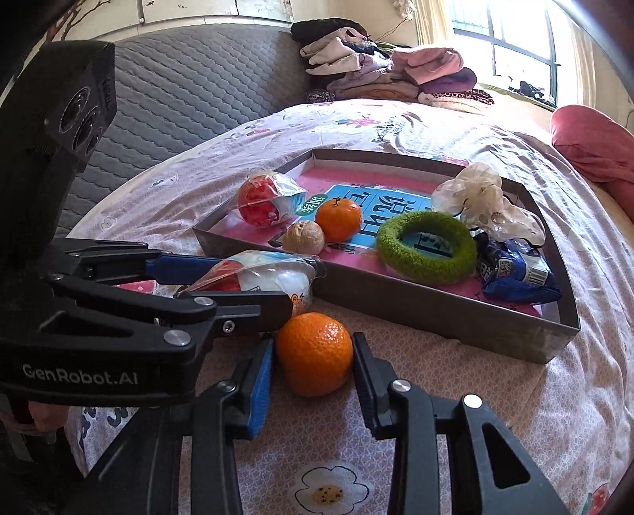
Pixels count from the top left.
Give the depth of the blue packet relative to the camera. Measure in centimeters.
The distance between the lens and the blue packet is 11.4 cm.
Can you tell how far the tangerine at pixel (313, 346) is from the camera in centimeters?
As far as I can tell, the tangerine at pixel (313, 346) is 9.8 cm from the camera.
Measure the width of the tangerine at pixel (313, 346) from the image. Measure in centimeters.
The width across the tangerine at pixel (313, 346) works out to 3.3 cm.
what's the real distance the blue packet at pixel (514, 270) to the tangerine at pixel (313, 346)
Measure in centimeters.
The direct distance between the blue packet at pixel (514, 270) and the tangerine at pixel (313, 346) works out to 13.0 cm.
